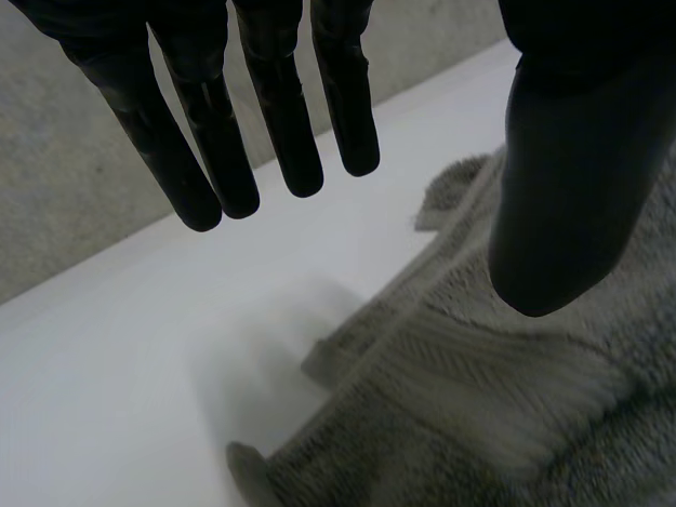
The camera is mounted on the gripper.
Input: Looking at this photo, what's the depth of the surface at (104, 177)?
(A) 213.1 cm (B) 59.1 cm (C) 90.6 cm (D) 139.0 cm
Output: B
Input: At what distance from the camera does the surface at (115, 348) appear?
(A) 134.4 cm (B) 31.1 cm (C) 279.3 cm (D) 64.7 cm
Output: B
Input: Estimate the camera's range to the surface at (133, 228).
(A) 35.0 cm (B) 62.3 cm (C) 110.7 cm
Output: B
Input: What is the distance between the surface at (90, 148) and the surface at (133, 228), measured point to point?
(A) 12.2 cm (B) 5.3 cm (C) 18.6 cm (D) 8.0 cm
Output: A
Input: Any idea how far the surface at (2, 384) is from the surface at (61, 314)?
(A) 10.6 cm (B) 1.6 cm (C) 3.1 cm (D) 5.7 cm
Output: A
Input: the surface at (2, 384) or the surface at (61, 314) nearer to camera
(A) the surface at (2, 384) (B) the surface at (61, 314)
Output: A
